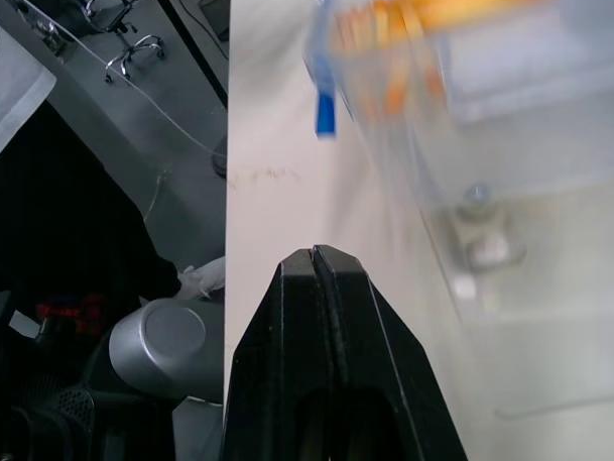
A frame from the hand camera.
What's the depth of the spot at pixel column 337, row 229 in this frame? Looks like 20.8 cm.
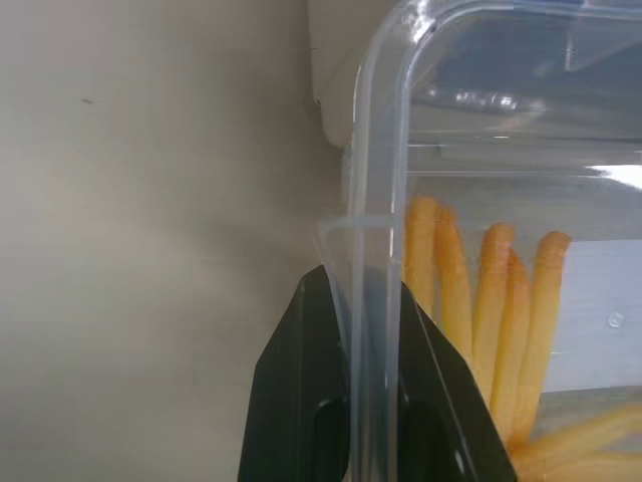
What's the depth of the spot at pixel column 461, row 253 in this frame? Looks like 11.9 cm.
